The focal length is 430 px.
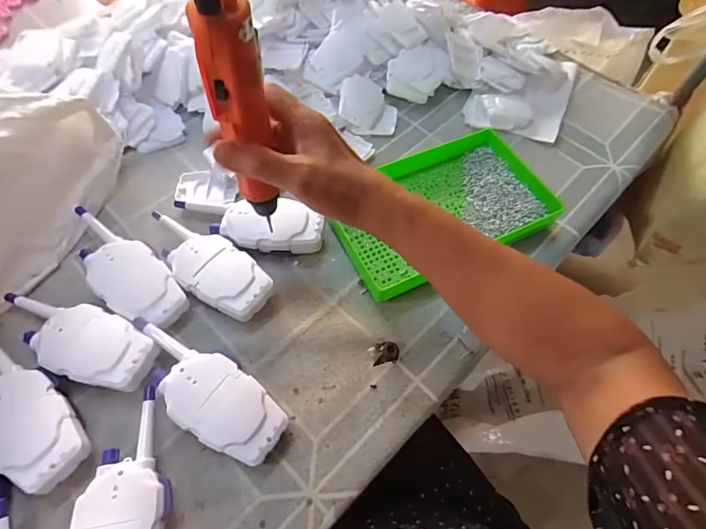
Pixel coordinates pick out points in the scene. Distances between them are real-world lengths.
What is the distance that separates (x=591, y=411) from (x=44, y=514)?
42.5 cm

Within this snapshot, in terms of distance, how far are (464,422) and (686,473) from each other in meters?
0.821

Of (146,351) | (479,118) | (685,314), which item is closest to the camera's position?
(146,351)

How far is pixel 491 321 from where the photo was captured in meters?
0.329

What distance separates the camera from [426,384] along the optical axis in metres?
0.405

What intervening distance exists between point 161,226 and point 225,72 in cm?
28.5

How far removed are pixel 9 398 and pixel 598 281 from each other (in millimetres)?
1249

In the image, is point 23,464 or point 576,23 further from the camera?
point 576,23

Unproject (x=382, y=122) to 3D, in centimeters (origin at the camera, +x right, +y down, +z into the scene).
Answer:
(4.0, -19.0, 56.6)

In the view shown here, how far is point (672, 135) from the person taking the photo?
0.595m

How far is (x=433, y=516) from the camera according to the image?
386 mm

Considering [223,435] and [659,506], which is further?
[223,435]

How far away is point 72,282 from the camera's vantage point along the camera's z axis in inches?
17.41

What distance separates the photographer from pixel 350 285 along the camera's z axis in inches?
18.06

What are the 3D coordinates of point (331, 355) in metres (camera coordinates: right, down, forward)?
(-0.021, 0.088, 0.414)

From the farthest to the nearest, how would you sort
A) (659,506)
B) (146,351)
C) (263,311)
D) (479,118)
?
1. (479,118)
2. (263,311)
3. (146,351)
4. (659,506)

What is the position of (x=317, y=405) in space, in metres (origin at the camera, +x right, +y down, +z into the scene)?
(-0.033, 0.129, 0.389)

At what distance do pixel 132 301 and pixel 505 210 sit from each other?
1.315 feet

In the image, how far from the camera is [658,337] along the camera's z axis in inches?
40.43

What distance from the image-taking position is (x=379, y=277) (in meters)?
0.453

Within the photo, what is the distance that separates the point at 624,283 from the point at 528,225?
790 mm

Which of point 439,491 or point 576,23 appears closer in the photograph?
point 439,491

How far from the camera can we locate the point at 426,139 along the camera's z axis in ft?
1.849
